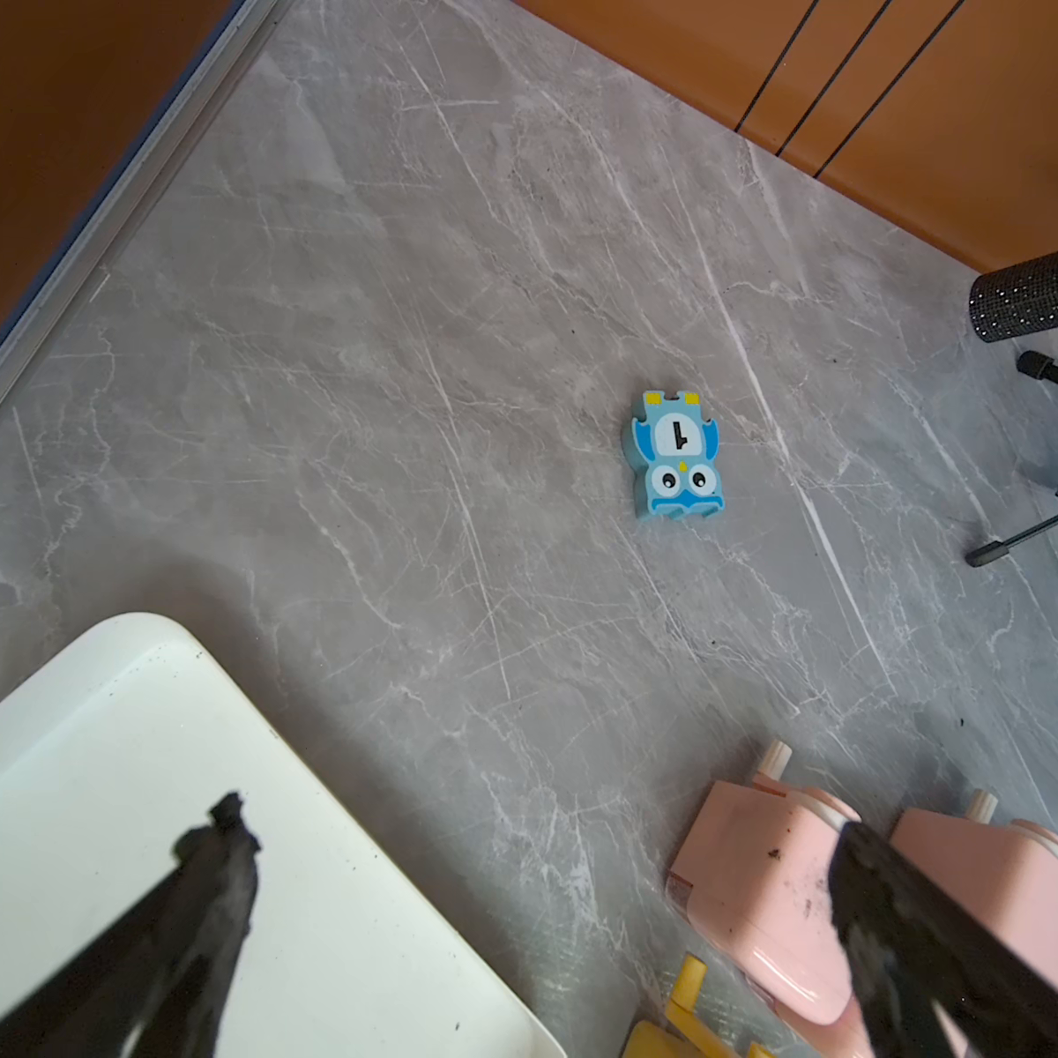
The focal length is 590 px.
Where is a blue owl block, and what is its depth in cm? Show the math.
Position in the image: (669, 435)
Endpoints: (668, 397), (676, 518)
Apparent size = sqrt((676 - 668)^2 + (518 - 397)^2) = 121 px
Physical size ≈ 6.7 cm
Depth = focal length * physical size / apparent size = 590 * 6.7 / 121 = 32.7 cm
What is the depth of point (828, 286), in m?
0.42
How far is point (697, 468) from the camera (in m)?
0.34
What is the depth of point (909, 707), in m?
0.36
